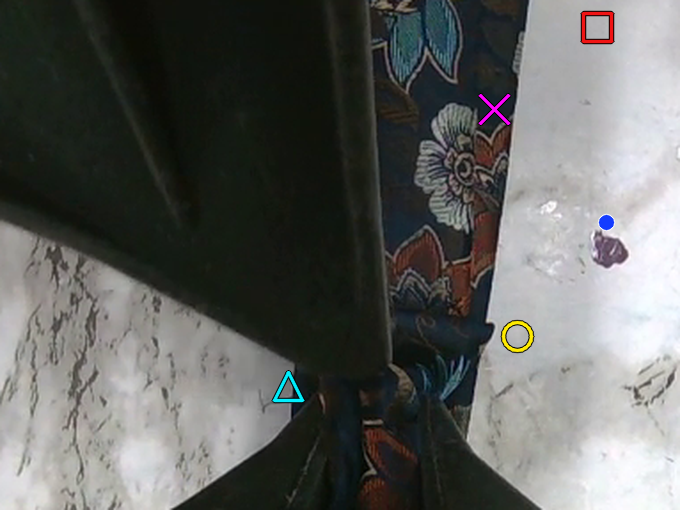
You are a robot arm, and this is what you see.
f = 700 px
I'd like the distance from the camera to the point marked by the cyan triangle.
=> 15.4 cm.
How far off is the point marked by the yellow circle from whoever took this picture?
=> 15.5 cm.
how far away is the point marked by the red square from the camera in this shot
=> 16.1 cm.
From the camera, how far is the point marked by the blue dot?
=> 15.7 cm.
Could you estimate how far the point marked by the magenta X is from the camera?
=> 14.9 cm.
